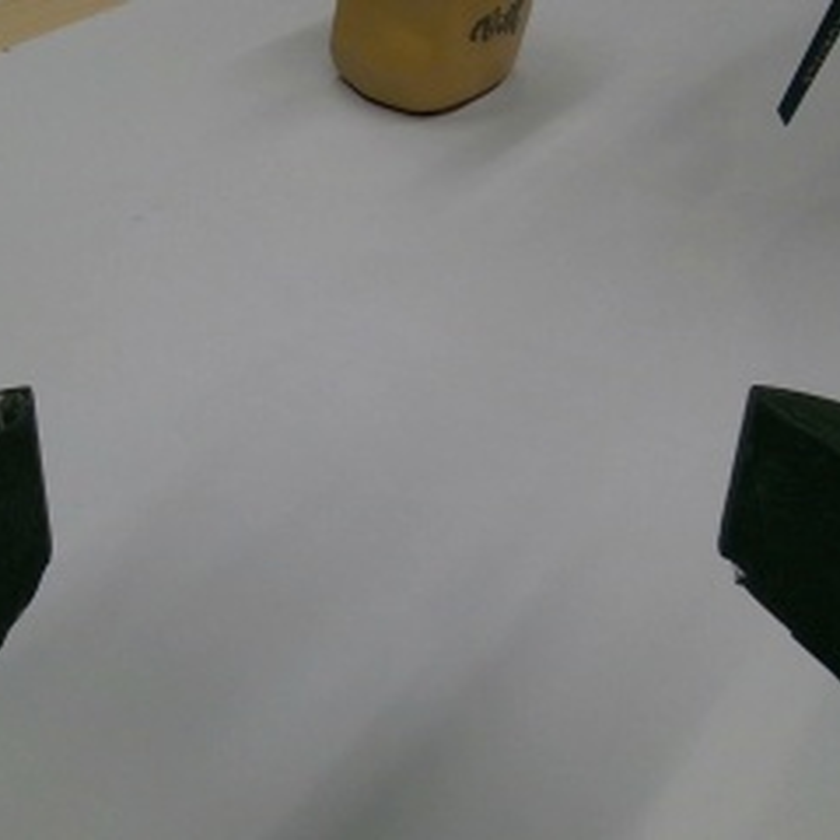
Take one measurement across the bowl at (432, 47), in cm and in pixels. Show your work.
Actual span ≈ 7.5 cm
Edges: (334, 57), (516, 57)
Span in pixels = 516 − 334 = 182 px
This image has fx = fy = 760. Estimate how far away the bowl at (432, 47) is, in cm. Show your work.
Distance = focal length × actual span ÷ span in pixels = 760 × 7.5 ÷ 182 = 31.3 cm
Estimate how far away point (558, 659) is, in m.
0.168
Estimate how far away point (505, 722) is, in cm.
15.9
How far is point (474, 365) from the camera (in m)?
0.224
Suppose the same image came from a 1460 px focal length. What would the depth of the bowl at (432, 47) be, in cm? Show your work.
Distance = focal length × actual span ÷ span in pixels = 1460 × 7.5 ÷ 182 = 60.2 cm
